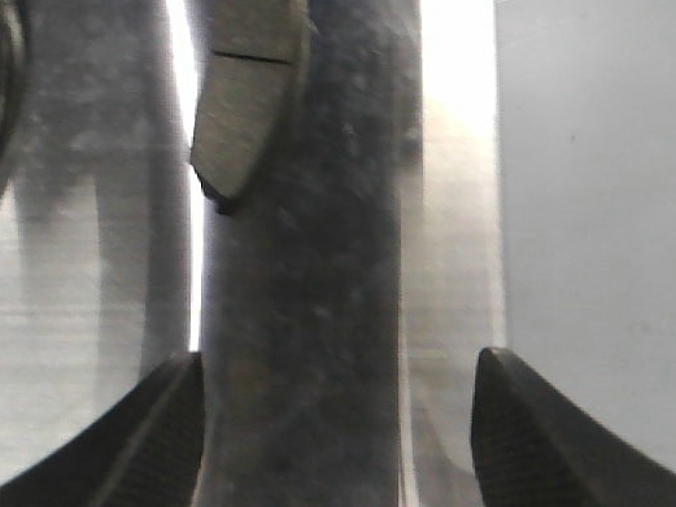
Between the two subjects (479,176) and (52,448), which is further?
(52,448)

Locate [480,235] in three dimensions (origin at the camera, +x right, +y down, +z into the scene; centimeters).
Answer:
(5.4, -0.7, 24.0)

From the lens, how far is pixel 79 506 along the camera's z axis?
6.9 cm

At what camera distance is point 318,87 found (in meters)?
0.247

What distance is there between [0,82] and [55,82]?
2.0 centimetres

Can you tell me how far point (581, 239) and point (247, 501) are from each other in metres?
0.749

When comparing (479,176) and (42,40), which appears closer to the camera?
(479,176)

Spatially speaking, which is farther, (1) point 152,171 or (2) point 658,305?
(2) point 658,305

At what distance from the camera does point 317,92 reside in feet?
0.811

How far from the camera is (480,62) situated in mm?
240

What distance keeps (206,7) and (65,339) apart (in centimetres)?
14.7

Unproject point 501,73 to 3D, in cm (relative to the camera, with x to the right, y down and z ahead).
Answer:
(6.5, -7.1, 25.1)

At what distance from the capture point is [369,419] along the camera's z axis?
24.3cm

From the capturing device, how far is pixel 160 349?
0.847ft

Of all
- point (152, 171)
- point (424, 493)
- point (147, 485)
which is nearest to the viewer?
point (147, 485)

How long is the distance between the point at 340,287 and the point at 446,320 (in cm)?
4.2

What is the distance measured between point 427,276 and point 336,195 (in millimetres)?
47

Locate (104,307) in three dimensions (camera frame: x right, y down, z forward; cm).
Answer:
(-9.5, 2.2, 26.1)

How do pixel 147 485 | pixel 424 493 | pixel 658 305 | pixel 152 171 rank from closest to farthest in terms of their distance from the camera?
pixel 147 485
pixel 424 493
pixel 152 171
pixel 658 305

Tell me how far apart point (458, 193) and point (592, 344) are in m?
0.676

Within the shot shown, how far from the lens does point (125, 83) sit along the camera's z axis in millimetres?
259

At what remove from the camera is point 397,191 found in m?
0.244

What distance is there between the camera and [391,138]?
0.244 meters
